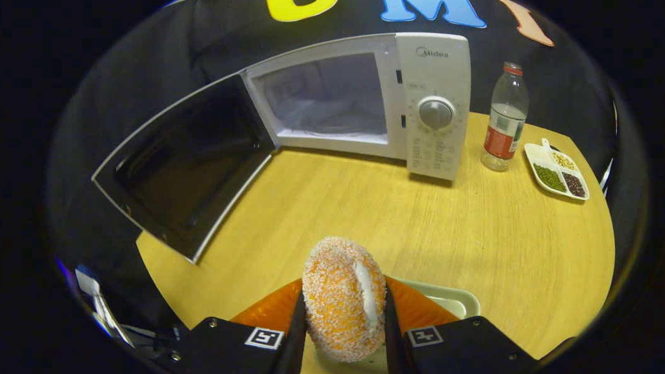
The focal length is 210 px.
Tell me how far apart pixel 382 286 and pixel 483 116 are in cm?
58.4

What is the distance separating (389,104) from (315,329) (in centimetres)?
29.9

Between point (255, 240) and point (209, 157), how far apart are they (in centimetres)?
18.1

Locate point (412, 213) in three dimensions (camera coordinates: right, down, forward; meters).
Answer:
(0.111, 0.041, 0.261)

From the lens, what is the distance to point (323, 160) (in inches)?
15.56

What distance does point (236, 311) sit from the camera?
0.200 meters

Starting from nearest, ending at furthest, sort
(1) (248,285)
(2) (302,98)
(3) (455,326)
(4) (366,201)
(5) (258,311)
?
(3) (455,326)
(5) (258,311)
(1) (248,285)
(4) (366,201)
(2) (302,98)

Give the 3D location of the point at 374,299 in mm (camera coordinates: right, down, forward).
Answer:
(23, 74, 97)

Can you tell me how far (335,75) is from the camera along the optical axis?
294mm

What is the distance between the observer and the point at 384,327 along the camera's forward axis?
8.6 centimetres

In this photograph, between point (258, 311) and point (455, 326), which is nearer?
point (455, 326)

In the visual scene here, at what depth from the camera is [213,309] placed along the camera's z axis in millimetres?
204

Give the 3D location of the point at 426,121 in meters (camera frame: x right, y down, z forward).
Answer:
(0.114, -0.094, 0.215)

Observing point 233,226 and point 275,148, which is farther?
point 275,148

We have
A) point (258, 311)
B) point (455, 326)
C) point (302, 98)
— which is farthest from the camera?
point (302, 98)

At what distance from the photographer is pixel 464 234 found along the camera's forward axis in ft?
0.705

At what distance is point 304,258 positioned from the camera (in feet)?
0.811

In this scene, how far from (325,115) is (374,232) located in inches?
11.93

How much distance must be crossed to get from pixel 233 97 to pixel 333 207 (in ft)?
0.996

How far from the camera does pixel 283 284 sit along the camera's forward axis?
0.733ft

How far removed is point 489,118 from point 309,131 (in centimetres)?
34.7

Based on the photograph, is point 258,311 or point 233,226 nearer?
point 258,311

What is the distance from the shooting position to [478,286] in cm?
15.7
